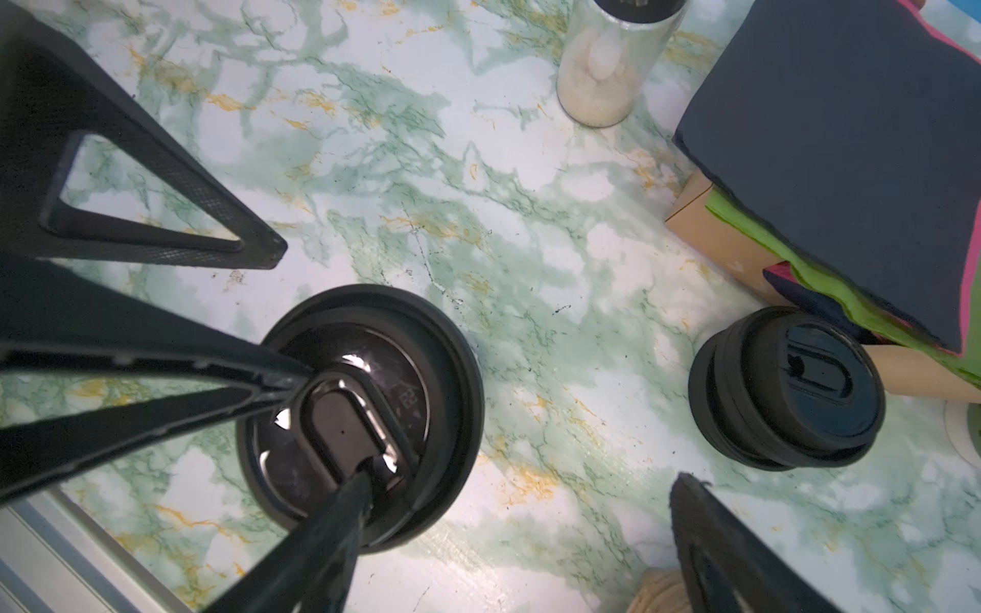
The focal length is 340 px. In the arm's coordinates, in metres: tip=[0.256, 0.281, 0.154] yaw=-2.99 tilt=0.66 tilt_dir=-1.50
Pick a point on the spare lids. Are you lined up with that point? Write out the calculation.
Spare lids: pixel (787, 393)
Spot straight below the gripper: (500, 417)
Offset right in the picture ≈ 0.150 m
Offset up in the picture ≈ 0.019 m
Picture right, in the arm's axes = (cos(yaw), sin(yaw)) = (cos(-2.99), sin(-2.99)) = (-0.989, -0.151)
Picture up, in the arm's axes = (-sin(yaw), cos(yaw)) = (0.151, -0.989)
Move = offset right · picture right + offset up · picture up = 0.150 · (-0.989, -0.151) + 0.019 · (0.151, -0.989) = (-0.145, -0.041) m
Goal = tip + move = (0.256, 0.281) + (-0.145, -0.041) = (0.111, 0.240) m
Distance to move = √((-0.145)² + (-0.041)²) = 0.151 m
Lined up (within 0.02 m)? 0.151 ≥ 0.02, so no
